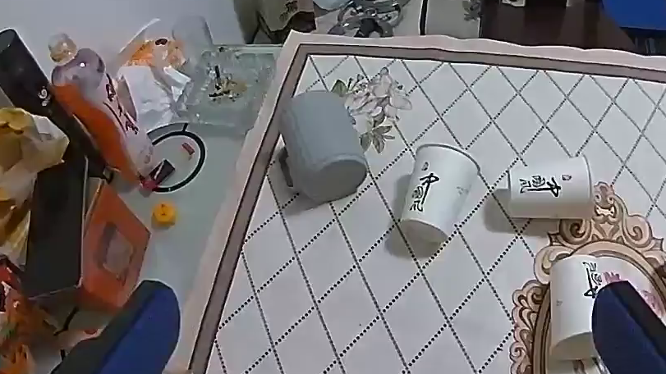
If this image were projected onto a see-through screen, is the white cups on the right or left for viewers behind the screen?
left
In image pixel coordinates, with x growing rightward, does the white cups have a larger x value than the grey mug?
yes
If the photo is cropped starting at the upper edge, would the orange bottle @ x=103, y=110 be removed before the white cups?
yes
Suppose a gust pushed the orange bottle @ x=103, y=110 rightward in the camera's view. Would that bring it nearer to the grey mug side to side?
yes
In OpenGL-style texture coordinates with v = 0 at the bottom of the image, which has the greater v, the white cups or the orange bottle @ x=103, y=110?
the orange bottle
